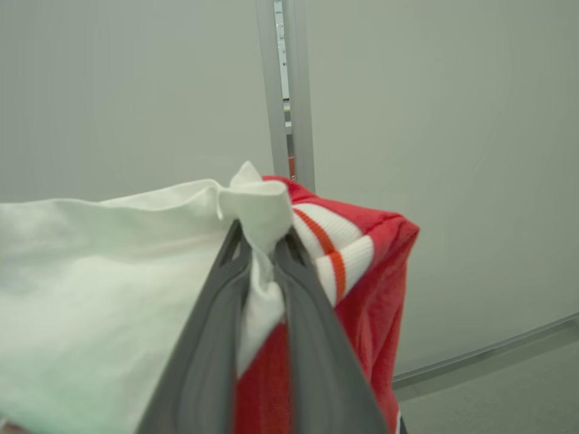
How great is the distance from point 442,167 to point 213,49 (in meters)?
0.52

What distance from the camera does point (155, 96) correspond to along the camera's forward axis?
454mm

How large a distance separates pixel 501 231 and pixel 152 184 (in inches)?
31.90

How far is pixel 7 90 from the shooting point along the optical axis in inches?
14.90

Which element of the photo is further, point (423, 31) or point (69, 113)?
point (423, 31)

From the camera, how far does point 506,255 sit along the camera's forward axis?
2.631 feet

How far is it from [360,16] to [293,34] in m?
0.13

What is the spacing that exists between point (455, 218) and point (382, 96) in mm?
335

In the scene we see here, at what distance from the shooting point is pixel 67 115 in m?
0.42

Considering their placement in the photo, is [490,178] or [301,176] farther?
[490,178]

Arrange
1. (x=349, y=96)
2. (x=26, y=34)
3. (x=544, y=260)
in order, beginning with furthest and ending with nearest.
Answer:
(x=544, y=260) → (x=349, y=96) → (x=26, y=34)

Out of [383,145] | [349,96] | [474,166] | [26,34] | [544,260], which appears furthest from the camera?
[544,260]

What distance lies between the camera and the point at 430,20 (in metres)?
0.56

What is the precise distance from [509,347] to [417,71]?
2.528 ft

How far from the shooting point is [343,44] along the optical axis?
53.1cm

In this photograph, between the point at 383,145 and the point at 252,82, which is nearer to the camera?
the point at 252,82

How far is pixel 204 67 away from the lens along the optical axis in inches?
18.45

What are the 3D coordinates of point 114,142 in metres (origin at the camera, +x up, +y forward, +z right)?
(0.124, 0.450, -0.289)

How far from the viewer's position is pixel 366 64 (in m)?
0.55

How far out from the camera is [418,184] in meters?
0.66

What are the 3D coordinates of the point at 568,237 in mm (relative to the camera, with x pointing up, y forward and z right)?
(-56, 866, 757)

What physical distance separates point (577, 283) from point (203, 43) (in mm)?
1197

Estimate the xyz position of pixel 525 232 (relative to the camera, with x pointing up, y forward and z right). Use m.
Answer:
(-0.038, 0.802, 0.591)
